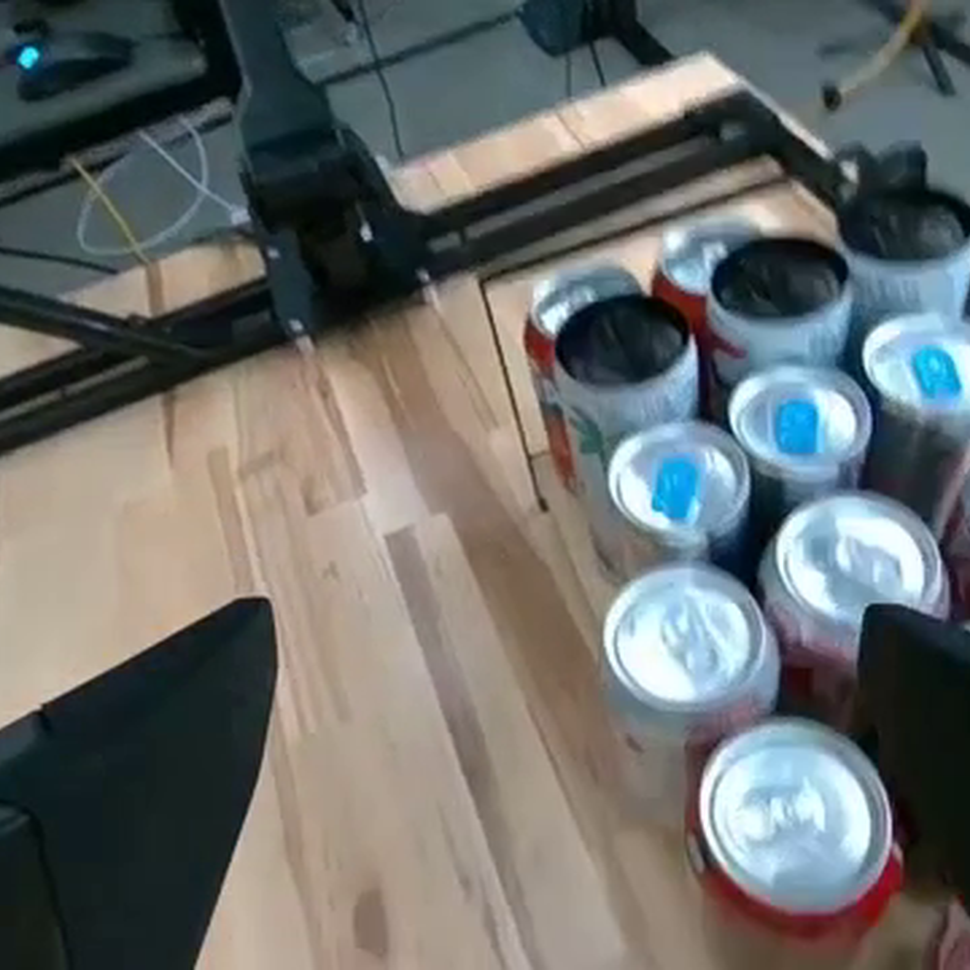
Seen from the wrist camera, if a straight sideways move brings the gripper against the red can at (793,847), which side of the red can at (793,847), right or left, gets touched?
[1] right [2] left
[2]
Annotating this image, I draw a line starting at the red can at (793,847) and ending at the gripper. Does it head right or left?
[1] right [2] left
[2]
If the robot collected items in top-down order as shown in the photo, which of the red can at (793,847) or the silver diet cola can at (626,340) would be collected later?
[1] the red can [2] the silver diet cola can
[1]
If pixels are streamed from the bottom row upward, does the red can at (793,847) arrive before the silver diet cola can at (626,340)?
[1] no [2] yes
[2]
